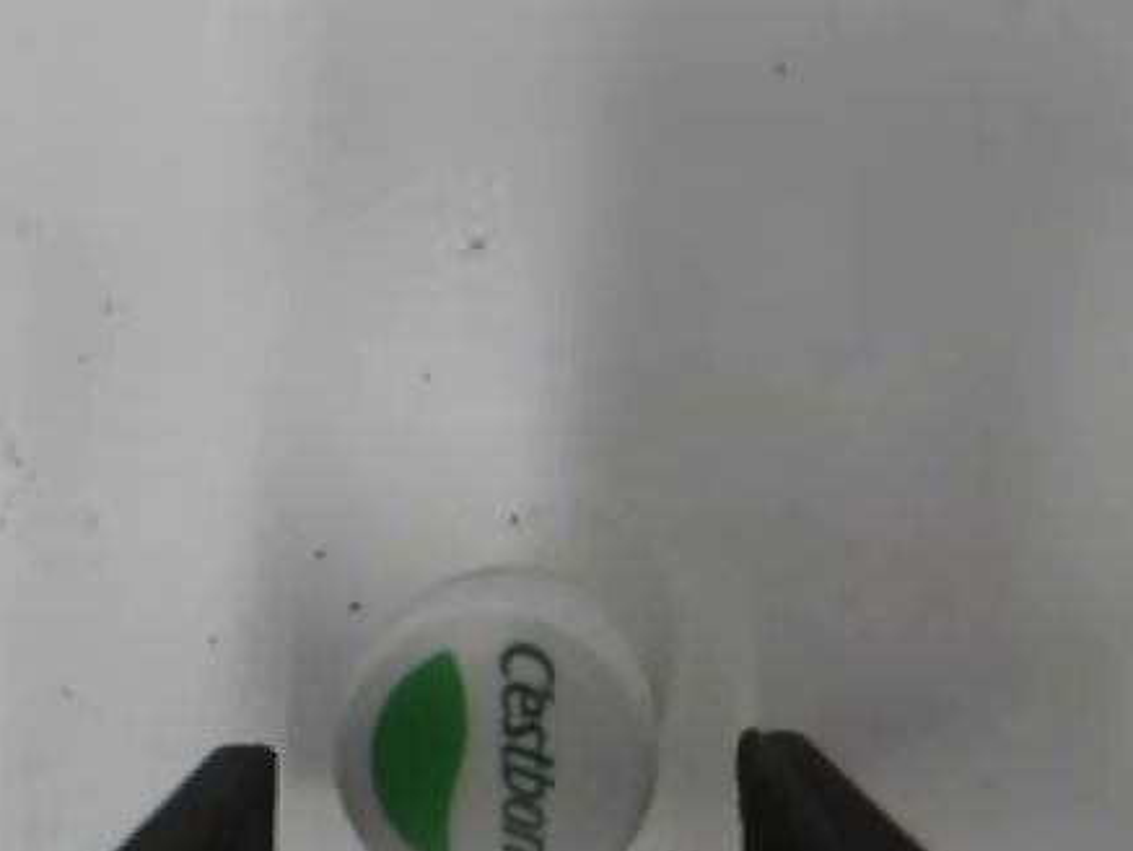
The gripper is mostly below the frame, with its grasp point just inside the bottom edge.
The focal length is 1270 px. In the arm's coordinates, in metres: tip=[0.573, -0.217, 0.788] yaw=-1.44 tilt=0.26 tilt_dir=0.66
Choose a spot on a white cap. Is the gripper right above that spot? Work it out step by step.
White cap: at (493, 740)
Spot straight below the gripper: (507, 843)
Gap right in the picture: about 0.000 m
Gap up in the picture: about 0.013 m
Picture right, in the arm's axes = (cos(yaw), sin(yaw)) = (cos(-1.44), sin(-1.44)) = (0.130, -0.991)
Picture up, in the arm's axes = (-sin(yaw), cos(yaw)) = (0.991, 0.130)
Move = gap right * picture right + gap up * picture up = 0.000 * (0.130, -0.991) + 0.013 * (0.991, 0.130) = (0.013, 0.002) m
Goal = tip + move = (0.573, -0.217) + (0.013, 0.002) = (0.586, -0.215) m
Distance to move = sqrt(0.013^2 + 0.002^2) = 0.013 m
Lined up (within 0.02 m)? 0.013 < 0.02, so yes
